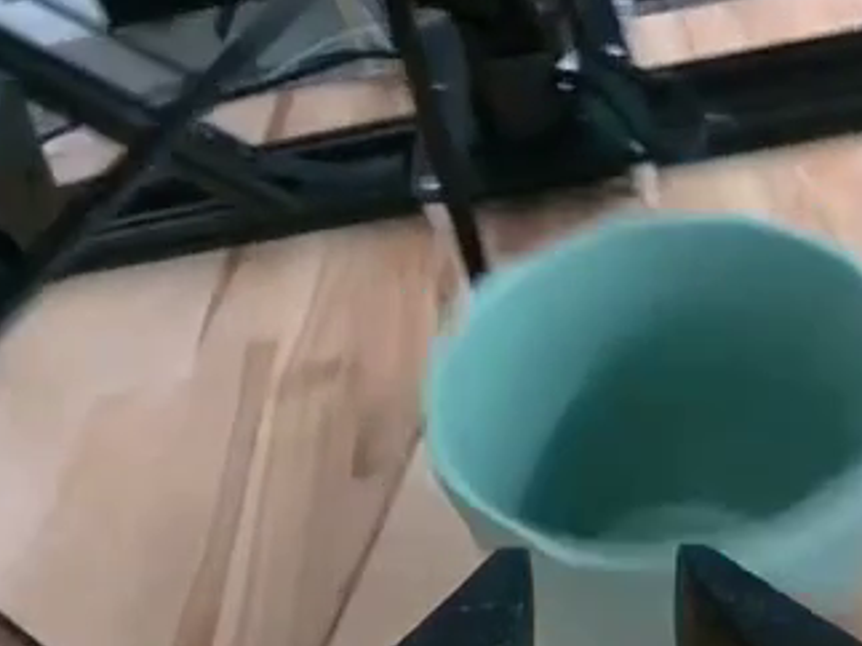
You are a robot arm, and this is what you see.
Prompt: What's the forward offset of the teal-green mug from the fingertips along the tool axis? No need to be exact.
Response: 10 cm

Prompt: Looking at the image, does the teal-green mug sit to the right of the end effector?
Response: yep

